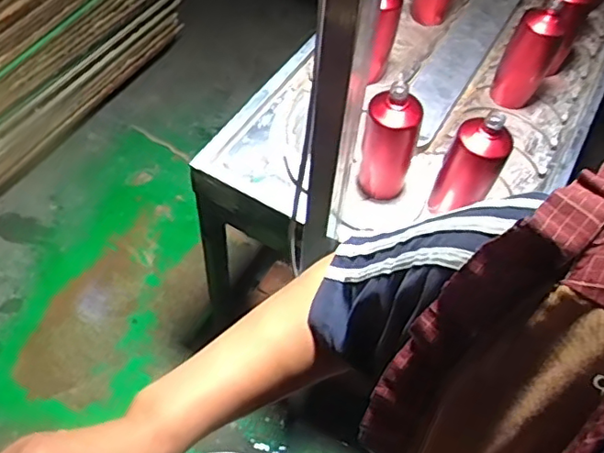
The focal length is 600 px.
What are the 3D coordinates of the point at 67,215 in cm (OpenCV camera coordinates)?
(-65.4, -3.2, 166.1)

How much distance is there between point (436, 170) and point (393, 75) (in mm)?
226

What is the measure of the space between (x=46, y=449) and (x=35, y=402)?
44.18 inches

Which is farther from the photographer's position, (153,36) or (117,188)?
(153,36)

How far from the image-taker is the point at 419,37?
1.22m

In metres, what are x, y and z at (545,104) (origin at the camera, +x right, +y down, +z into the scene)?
(0.450, -0.226, 1.100)

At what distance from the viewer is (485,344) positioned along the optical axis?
24.7cm

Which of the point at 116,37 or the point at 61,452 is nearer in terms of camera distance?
the point at 61,452

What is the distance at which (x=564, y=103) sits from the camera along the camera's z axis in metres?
1.10

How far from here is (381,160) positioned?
0.94 metres

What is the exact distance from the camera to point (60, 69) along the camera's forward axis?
1649mm

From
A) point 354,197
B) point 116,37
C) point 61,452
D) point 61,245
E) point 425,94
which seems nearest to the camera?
point 61,452

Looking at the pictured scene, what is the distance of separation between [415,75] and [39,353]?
108.6 cm

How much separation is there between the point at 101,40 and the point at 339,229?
1165mm

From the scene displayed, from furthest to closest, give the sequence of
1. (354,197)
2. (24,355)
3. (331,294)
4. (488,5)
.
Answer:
1. (24,355)
2. (488,5)
3. (354,197)
4. (331,294)

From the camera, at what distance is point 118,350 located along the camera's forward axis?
1.50 m

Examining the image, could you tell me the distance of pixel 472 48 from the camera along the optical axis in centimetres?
117.0

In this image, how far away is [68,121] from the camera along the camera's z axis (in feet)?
5.61

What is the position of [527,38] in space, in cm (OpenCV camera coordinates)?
(38.0, -31.8, 100.4)

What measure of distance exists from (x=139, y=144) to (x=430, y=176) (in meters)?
1.13

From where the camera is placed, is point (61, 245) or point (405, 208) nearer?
point (405, 208)

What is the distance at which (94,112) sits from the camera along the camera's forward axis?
1.83m

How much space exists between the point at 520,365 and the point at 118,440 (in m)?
0.26
